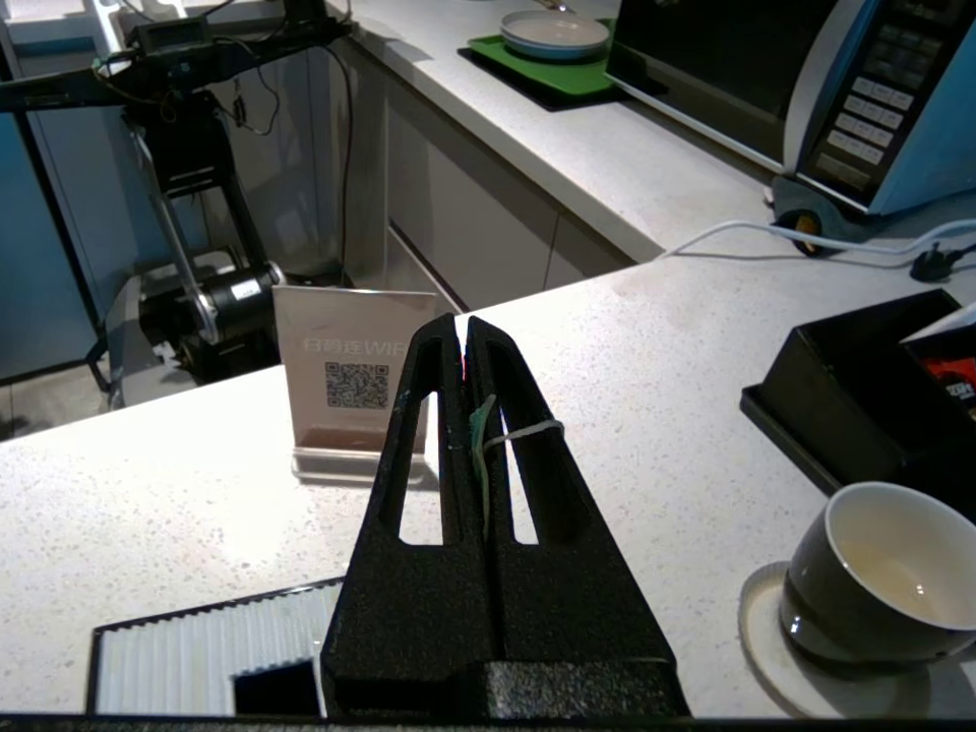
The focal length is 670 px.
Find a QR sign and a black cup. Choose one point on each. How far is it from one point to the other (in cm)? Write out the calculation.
QR sign: at (356, 379), depth ≈ 45.9 cm
Black cup: at (898, 583), depth ≈ 39.1 cm
Gap across the image ≈ 34.9 cm
Depth gap = 45.9 − 39.1 = 6.8 cm
Distance = √(gap across the image² + depth gap²) = √(34.9² + 6.8²) = 35.6 cm
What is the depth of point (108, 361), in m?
1.608
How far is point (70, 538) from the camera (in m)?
0.454
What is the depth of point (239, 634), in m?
0.253
